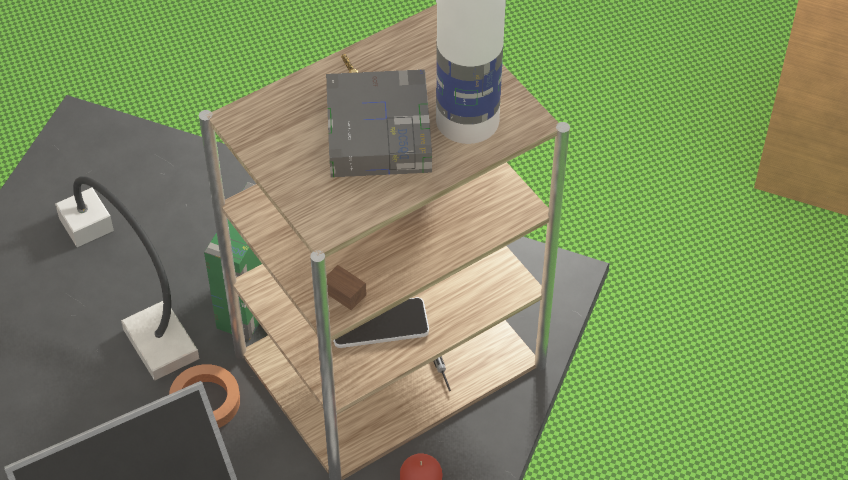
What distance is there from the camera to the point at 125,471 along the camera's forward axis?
2.665 m

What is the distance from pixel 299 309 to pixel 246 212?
191 millimetres

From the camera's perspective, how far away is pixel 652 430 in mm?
3823

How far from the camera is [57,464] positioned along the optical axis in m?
2.619

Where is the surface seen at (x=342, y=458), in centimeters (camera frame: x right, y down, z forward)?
(-12.9, 34.6, 278.5)

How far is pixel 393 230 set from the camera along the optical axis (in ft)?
8.425

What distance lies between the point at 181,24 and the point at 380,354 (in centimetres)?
211.1

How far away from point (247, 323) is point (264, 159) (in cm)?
56.5

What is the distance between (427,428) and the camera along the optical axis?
9.267 feet

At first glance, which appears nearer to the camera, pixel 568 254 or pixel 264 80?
pixel 568 254

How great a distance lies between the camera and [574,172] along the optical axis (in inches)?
167.91

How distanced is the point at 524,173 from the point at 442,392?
4.845ft

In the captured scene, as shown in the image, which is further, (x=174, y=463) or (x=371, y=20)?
(x=371, y=20)

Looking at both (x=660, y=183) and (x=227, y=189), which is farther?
(x=660, y=183)

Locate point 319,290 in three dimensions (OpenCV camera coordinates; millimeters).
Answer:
(-139, 67, 2340)

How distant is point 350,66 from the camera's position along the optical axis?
2.487m

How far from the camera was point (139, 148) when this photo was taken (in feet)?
10.473
